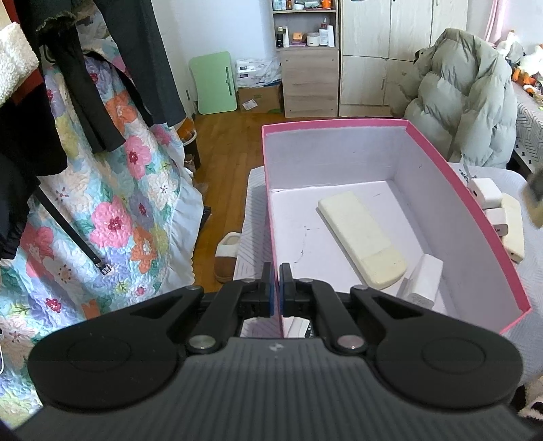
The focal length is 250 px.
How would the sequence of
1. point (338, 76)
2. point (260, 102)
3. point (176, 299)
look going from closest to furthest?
point (176, 299), point (338, 76), point (260, 102)

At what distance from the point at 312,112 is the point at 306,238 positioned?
6.285 ft

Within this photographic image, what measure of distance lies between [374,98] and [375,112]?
13.8 centimetres

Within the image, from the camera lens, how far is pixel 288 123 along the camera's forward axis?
29.6 centimetres

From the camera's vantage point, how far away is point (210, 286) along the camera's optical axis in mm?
1081

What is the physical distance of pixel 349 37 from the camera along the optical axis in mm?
1500

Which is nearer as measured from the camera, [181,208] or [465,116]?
[465,116]

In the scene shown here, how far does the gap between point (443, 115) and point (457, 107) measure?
8.3 centimetres

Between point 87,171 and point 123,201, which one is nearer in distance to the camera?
point 87,171

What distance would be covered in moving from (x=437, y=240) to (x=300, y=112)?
1.95 metres

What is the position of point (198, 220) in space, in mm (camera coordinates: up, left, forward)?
(-52, 365, 1195)

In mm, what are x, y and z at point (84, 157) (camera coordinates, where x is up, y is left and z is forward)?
(129, 461, 482)

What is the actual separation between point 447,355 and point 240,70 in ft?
7.12

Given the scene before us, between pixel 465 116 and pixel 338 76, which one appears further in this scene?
pixel 338 76

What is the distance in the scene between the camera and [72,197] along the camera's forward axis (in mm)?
479

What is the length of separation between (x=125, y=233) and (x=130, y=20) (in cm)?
64.0

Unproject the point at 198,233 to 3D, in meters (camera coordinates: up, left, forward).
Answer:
(-0.122, 0.397, 1.289)

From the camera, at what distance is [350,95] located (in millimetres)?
1858

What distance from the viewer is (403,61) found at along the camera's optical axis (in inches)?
61.48

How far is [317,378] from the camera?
4.7cm

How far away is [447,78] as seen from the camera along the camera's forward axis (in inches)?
30.24

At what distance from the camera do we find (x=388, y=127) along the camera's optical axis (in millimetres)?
304

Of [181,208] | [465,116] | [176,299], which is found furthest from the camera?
[181,208]
